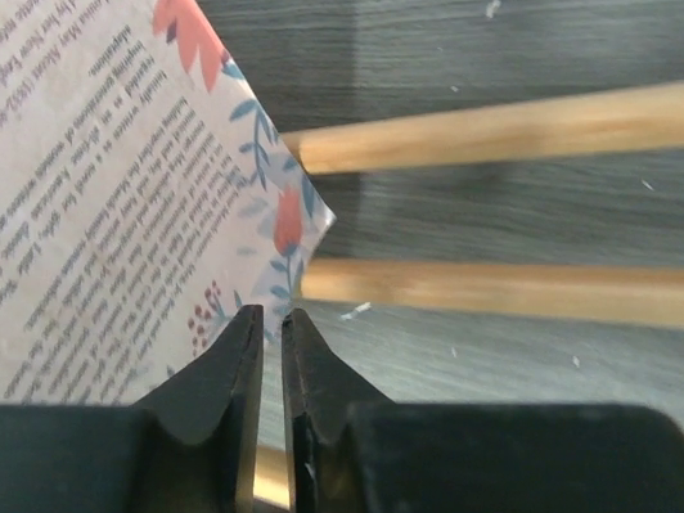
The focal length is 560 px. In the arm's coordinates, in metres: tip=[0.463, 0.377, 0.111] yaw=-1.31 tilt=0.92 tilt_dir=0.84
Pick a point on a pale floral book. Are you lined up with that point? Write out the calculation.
Pale floral book: pixel (32, 199)
Spot straight below the gripper: (354, 287)
Error right in the image: about -0.024 m
Error up in the image: about 0.034 m
Image right, in the arm's axes = (cos(yaw), sin(yaw)) = (cos(-1.31), sin(-1.31)) = (0.258, -0.966)
Image up, in the arm's axes = (-sin(yaw), cos(yaw)) = (0.966, 0.258)
Move = error right * image right + error up * image up = -0.024 * (0.258, -0.966) + 0.034 * (0.966, 0.258) = (0.027, 0.032) m
Target = tip + move = (0.463, 0.377) + (0.027, 0.032) = (0.490, 0.409) m
Length of the move = sqrt(0.027^2 + 0.032^2) = 0.042 m
Lined up (within 0.02 m)? 0.042 >= 0.02, so no
